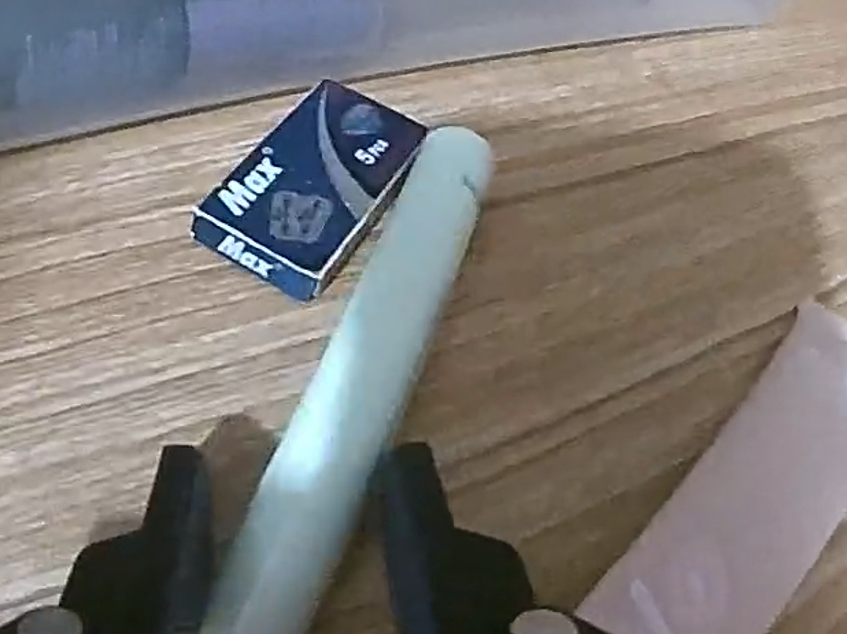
Input: Is the blue Max box at (296, 206) small enough across to fit a 5 centimeters opening?
Output: yes
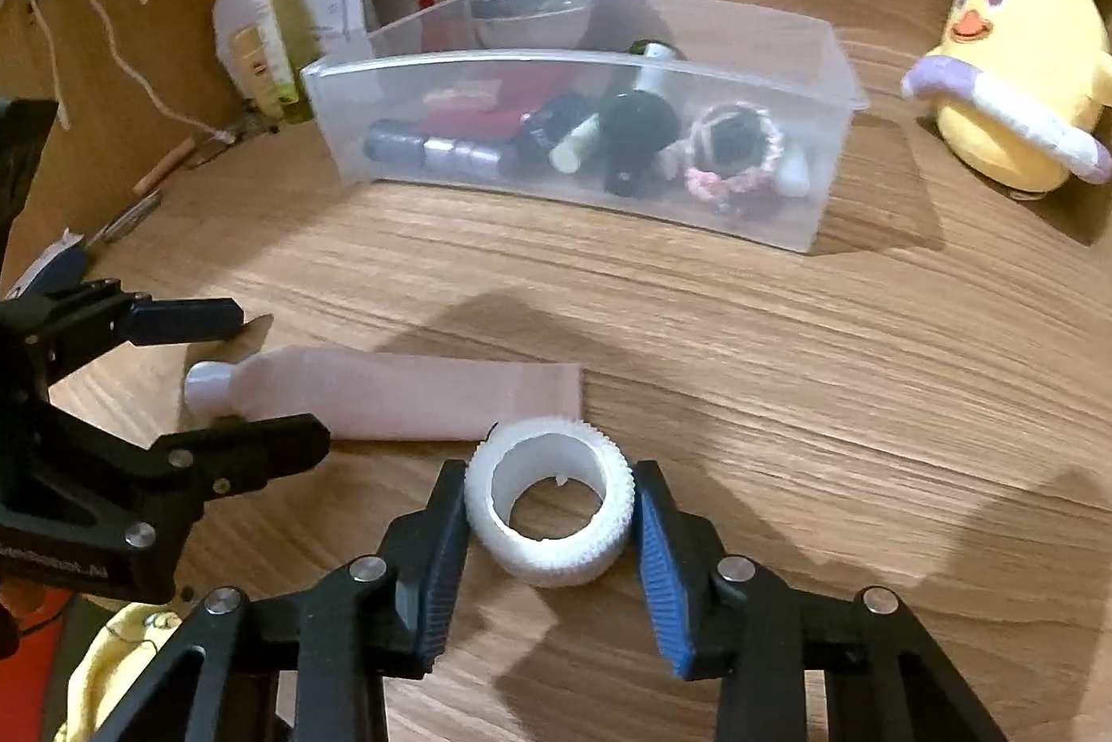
Input: Is the white tape roll at (526, 452) small enough across to fit a 1.7 centimeters opening?
Output: no
